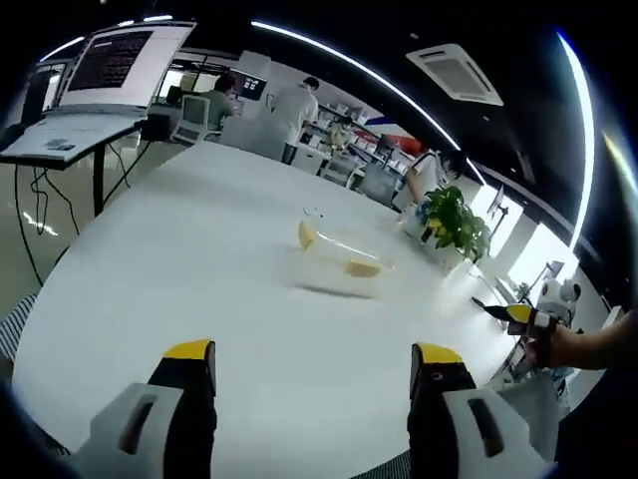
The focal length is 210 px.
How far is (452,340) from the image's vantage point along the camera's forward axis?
1.255 feet

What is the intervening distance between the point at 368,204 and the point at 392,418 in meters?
1.079

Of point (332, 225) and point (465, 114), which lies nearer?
point (332, 225)

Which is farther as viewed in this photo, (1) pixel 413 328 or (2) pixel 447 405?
(1) pixel 413 328

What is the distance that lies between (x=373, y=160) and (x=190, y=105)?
4539 mm

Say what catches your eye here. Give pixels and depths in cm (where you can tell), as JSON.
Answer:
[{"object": "clear container", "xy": [339, 257]}, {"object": "white table", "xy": [150, 298], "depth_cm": 18.0}]

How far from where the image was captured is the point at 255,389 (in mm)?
165

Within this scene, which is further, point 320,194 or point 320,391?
point 320,194

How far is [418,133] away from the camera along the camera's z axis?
4558mm

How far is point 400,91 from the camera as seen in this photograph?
335.4cm

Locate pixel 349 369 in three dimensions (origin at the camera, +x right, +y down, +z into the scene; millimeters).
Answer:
(42, 154, 232)

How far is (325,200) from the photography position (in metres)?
0.801

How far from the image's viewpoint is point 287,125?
7.596 feet

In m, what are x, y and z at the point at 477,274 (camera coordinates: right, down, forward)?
(1.166, 0.202, 1.196)

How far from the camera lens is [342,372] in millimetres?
224

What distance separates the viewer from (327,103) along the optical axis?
479.8 cm

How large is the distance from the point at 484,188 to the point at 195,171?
666.5cm

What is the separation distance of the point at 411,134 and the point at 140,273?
20.376 feet
